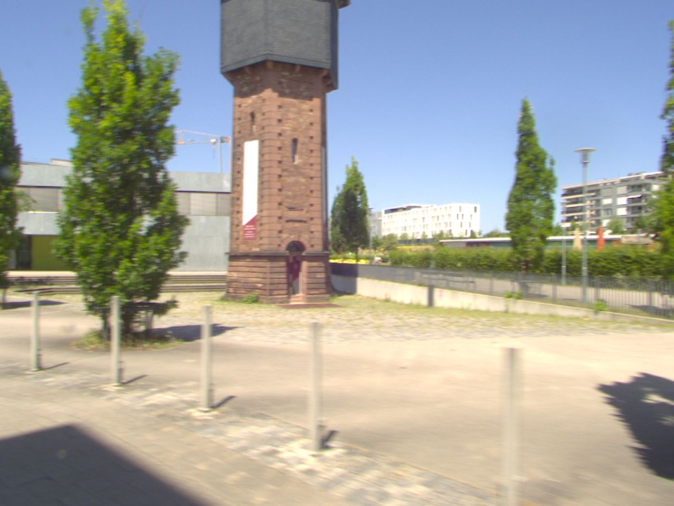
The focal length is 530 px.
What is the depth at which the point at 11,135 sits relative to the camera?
15203mm

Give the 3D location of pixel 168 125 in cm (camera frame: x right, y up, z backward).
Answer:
(-277, 201, -862)

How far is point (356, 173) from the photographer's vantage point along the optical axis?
128 feet

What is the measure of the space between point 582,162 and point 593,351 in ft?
31.2

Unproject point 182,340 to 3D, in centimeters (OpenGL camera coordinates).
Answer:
(-267, -145, -909)

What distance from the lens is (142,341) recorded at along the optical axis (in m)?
8.38

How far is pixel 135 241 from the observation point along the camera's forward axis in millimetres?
8272

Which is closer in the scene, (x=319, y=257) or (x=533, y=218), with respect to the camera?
(x=533, y=218)

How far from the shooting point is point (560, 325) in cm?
1291

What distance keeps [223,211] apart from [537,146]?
31.9m

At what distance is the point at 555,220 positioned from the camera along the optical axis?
19.3 metres

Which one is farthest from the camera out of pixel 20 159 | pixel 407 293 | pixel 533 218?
pixel 407 293

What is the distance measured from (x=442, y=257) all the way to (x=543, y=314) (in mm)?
36081

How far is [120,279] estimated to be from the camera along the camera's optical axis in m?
8.09

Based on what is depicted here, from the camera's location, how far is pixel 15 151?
15.1m

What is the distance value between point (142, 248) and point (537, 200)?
1545 cm

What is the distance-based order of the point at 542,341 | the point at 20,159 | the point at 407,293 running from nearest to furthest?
the point at 542,341 → the point at 20,159 → the point at 407,293

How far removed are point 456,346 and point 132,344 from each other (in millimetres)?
5378

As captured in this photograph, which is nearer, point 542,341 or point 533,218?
point 542,341

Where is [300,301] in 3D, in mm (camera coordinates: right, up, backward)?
(-1956, -2498, -28197)

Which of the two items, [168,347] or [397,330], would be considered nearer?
[168,347]

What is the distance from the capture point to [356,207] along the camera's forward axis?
126 feet

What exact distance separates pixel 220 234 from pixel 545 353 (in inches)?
1579
